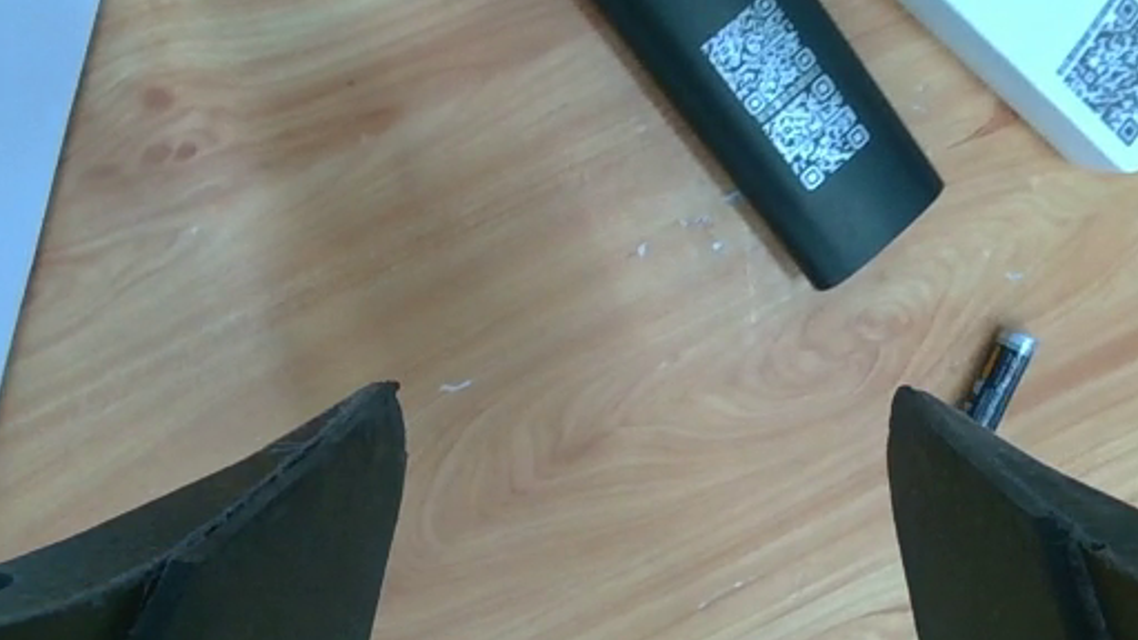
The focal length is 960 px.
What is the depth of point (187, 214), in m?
0.196
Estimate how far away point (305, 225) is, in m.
0.203
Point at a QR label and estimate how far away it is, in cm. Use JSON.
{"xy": [770, 70], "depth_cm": 20.6}
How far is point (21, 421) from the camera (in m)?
0.196
